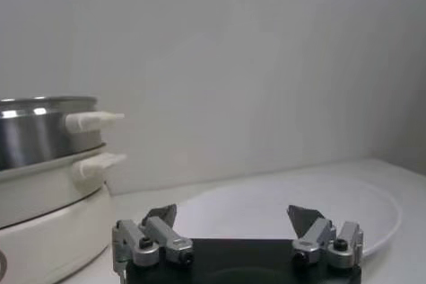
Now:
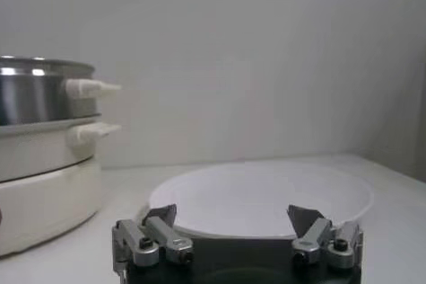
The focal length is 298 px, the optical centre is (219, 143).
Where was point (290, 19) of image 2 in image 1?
[294, 26]
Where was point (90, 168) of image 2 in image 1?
[97, 201]
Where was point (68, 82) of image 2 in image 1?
[67, 118]
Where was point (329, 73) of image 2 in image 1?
[342, 77]
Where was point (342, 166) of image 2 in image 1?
[364, 175]
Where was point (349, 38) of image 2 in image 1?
[359, 38]
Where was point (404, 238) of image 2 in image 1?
out of view
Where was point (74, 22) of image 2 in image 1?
[80, 52]
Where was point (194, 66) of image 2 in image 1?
[200, 84]
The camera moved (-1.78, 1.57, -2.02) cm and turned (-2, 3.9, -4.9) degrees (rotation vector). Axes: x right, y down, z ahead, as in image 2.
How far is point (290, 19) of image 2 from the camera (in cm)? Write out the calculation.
Match in image 1: (294, 26)
Lens distortion: small
With the camera's turn undone = (294, 26) rotated by (2, -3.9, 4.9) degrees = (284, 22)
Shift in x = 284 − 290 = -6 px, too small to triangulate
Depth by eye ≈ 69.5 cm
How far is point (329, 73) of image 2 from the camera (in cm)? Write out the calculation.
Match in image 1: (342, 77)
Lens distortion: small
With the camera's turn undone = (342, 77) rotated by (2, -3.9, 4.9) degrees = (325, 78)
Shift in y = 78 − 73 = 5 px, too small to triangulate
Depth by eye ≈ 72.5 cm
